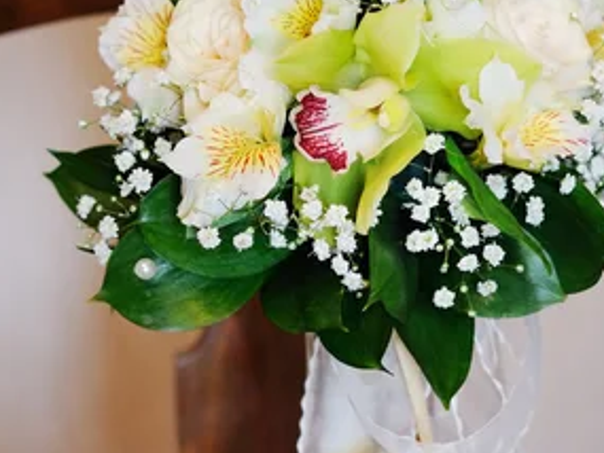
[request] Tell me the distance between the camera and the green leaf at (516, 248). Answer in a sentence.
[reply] The z-distance from the camera to the green leaf at (516, 248) is 31 inches.
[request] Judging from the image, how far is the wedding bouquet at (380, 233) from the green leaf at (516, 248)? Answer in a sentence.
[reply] A string stretched from the wedding bouquet at (380, 233) to the green leaf at (516, 248) would measure 2 inches.
